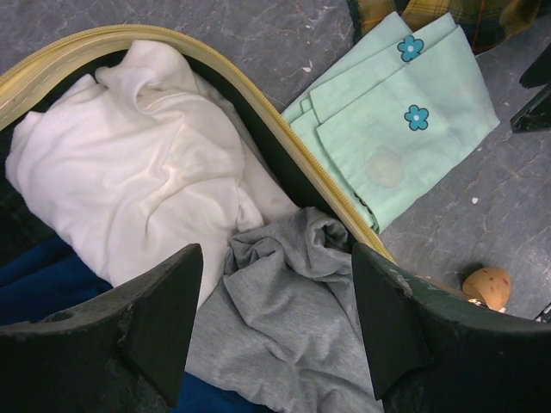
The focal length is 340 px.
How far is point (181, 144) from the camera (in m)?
0.246
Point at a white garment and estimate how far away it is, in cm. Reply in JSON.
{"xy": [134, 167], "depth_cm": 22.6}
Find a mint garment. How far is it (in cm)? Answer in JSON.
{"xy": [414, 126], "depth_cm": 33.3}
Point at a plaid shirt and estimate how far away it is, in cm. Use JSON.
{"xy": [488, 21], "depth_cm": 31.5}
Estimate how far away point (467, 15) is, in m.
0.323
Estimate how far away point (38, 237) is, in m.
0.258
